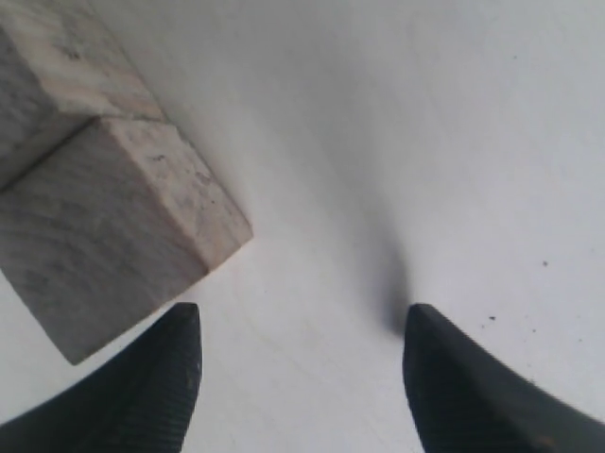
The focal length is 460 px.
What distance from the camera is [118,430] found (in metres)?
0.07

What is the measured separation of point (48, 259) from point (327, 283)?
7.0 cm

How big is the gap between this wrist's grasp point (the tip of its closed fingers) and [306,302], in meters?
0.01

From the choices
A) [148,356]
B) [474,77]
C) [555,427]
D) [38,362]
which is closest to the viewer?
[555,427]

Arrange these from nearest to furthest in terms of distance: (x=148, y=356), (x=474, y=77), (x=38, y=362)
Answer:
(x=148, y=356)
(x=474, y=77)
(x=38, y=362)

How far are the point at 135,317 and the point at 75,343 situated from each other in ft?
0.04

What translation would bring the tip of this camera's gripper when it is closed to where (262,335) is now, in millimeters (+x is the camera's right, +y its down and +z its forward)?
(-13, 3, 14)

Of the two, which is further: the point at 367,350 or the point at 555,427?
the point at 367,350

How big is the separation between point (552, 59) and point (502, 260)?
51mm

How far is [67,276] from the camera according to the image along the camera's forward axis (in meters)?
0.09

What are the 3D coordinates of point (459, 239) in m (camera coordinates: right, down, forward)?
(0.042, 0.008, 0.124)

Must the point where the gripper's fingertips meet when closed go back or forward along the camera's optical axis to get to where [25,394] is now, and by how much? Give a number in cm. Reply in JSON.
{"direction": "forward", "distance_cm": 2.6}

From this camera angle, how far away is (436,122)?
11.9cm

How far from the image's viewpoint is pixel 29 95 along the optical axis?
0.258 feet

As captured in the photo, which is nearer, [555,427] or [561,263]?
[555,427]

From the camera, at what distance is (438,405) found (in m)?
0.10

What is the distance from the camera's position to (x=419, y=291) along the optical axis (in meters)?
0.13

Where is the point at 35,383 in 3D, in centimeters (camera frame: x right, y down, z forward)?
(-8.2, 5.4, 14.6)

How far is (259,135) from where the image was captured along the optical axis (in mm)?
125

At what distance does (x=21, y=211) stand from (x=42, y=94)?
2.3 cm

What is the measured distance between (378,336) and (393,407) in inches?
0.85

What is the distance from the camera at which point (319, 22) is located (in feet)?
0.39

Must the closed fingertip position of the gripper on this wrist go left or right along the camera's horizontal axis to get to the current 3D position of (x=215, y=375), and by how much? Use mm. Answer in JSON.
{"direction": "left", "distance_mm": 27}

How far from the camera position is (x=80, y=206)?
0.280ft

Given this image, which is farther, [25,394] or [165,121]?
[25,394]

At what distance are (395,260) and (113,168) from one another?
0.249ft

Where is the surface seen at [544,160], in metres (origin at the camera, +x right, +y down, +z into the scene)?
(0.061, -0.012, 0.118)
